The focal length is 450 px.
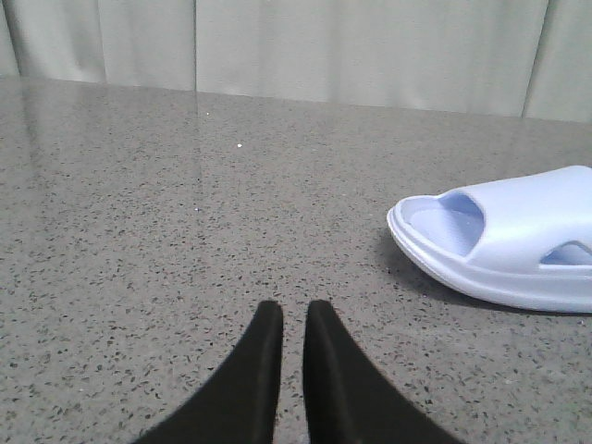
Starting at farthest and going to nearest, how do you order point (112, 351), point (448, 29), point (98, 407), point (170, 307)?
1. point (448, 29)
2. point (170, 307)
3. point (112, 351)
4. point (98, 407)

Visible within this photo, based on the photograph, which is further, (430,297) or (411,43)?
(411,43)

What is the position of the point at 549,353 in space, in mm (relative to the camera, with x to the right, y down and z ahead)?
(122, 72, 221)

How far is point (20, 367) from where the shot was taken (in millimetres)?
191

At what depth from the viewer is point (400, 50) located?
0.579 metres

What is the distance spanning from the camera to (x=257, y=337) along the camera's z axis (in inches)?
3.59

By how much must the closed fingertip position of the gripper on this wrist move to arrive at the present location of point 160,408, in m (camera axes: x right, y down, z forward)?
(-0.052, 0.046, 0.062)

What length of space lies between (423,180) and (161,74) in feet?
1.236

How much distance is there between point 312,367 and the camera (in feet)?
0.319

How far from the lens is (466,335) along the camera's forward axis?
22.8 centimetres

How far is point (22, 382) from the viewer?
184 millimetres

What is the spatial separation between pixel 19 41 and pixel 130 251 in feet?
1.525

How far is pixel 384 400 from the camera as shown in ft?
0.240

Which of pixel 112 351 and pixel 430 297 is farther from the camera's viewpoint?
pixel 430 297

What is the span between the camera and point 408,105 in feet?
1.996

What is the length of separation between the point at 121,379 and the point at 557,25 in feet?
1.987

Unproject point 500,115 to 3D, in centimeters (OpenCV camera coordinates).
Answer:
(27.0, -11.7, 60.8)

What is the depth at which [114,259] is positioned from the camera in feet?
0.863

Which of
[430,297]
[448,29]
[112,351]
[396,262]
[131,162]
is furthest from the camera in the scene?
[448,29]

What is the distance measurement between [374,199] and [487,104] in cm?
33.4

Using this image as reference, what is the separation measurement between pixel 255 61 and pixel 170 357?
459 millimetres

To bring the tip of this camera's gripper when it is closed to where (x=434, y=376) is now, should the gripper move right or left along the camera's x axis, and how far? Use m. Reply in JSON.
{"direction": "right", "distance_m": 0.061}

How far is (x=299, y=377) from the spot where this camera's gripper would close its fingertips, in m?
0.090

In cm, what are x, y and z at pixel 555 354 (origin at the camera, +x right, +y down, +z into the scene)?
(12.4, 7.2, 22.1)

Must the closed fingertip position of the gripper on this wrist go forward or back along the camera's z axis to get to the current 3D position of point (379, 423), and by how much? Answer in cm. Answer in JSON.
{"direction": "back", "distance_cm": 5.0}

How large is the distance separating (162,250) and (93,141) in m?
0.205

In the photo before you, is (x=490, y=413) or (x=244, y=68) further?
(x=244, y=68)
